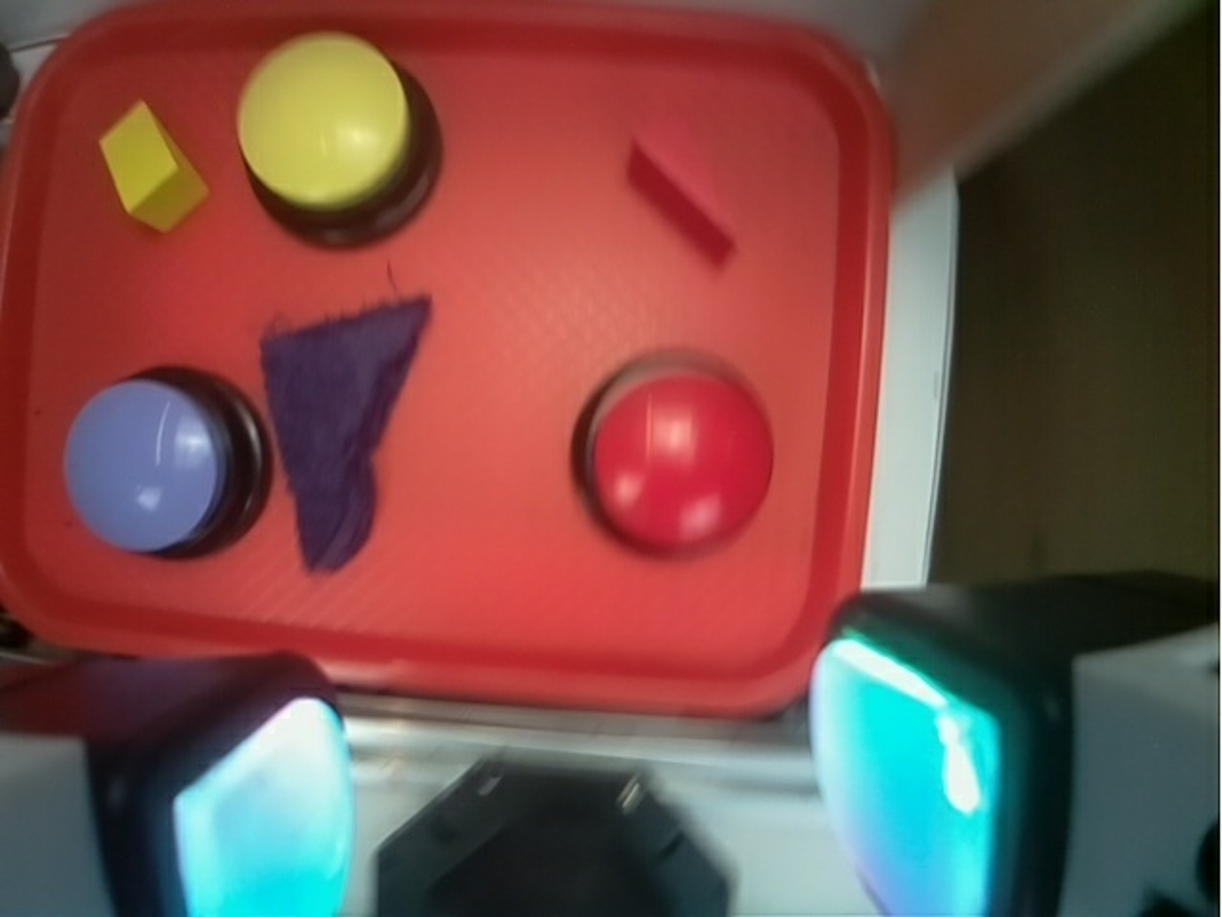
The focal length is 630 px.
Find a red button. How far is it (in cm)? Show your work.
Position in the image: (680, 453)
Edge pixels: (678, 367), (678, 549)
Apparent size = 549 - 367 = 182 px
True size ≈ 7.4 cm
Distance from the camera = focal length × true size / apparent size = 630 × 7.4 / 182 = 25.6 cm
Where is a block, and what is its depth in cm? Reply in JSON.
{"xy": [159, 186], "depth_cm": 25.9}
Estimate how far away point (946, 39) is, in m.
0.238
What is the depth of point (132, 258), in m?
0.283
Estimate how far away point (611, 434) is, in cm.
25.5
